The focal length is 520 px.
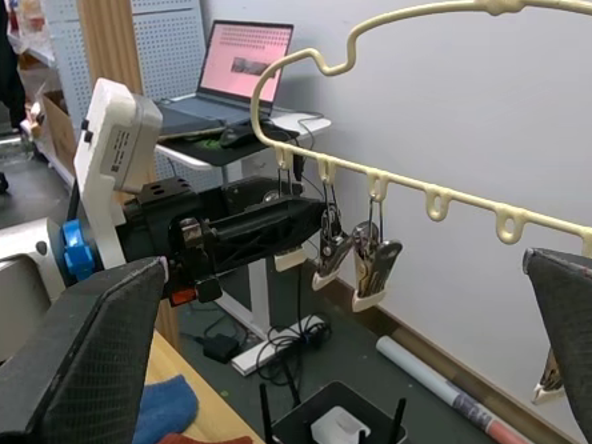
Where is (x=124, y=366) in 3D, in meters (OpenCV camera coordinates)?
(-0.027, 0.023, 0.083)

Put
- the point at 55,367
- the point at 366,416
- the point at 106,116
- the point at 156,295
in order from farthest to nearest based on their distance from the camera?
the point at 366,416 → the point at 106,116 → the point at 156,295 → the point at 55,367

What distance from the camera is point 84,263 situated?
0.785 ft

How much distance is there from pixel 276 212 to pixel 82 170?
97mm

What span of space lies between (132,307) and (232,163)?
1.023 meters

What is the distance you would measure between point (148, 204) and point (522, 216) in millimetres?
171

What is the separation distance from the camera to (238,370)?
132.3 cm

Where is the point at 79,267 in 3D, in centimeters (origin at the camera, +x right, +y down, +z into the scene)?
(-10.0, 2.1, 24.0)

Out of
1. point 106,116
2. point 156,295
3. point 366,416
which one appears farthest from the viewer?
point 366,416

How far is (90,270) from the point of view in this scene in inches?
9.54

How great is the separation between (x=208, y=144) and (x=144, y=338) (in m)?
1.115

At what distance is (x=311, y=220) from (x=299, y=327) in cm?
115.3

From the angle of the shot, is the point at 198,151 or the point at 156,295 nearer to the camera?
the point at 156,295

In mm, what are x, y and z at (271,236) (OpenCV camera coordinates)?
(-13, 7, 272)

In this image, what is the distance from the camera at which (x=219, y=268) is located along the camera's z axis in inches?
10.37

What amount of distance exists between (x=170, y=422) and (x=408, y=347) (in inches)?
40.07

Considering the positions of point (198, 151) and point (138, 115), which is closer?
point (138, 115)

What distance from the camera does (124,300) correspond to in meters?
0.085

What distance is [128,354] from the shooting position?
0.085 meters

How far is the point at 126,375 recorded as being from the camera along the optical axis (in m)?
0.084

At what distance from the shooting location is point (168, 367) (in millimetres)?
496

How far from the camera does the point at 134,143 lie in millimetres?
227

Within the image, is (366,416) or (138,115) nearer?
(138,115)
